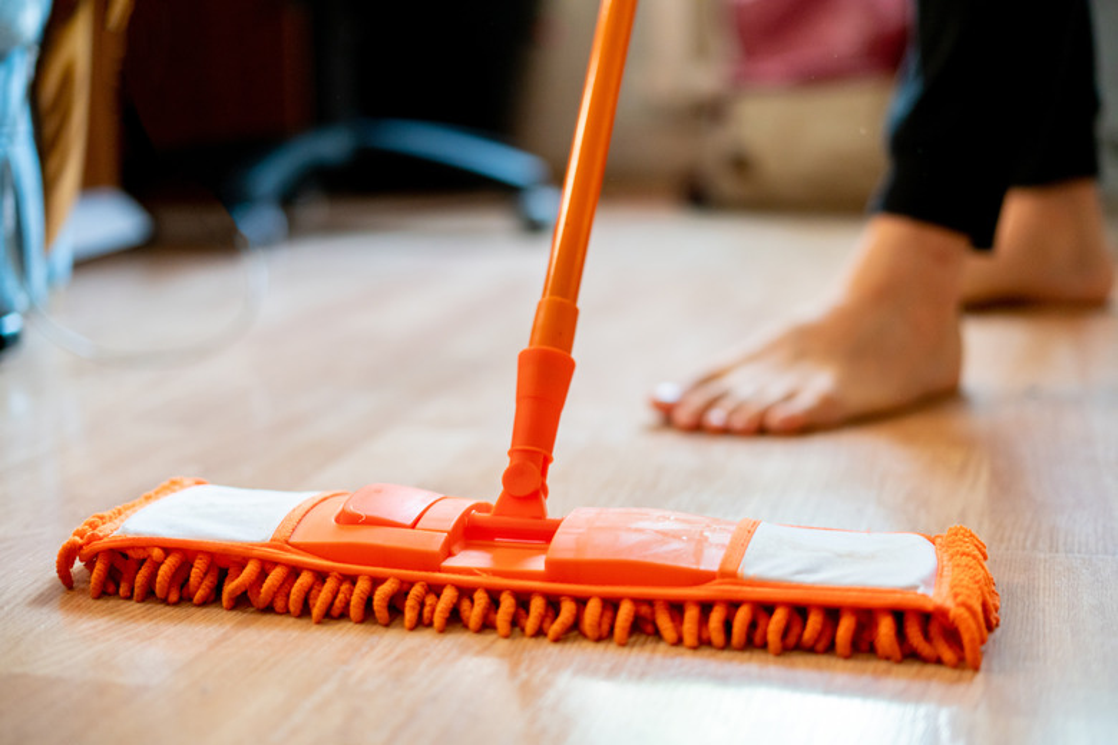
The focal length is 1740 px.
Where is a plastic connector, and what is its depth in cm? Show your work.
Pixel: (533, 430)
Endpoints: (518, 516), (549, 347)
Apparent span = sqrt((549 - 518)**2 + (516 - 347)**2) = 172 px
True span ~ 8.0 cm
Depth = focal length * true span / apparent span = 1740 * 8.0 / 172 = 80.9 cm
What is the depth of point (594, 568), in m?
0.737
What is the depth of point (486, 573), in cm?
75.1
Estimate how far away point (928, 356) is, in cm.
110.3
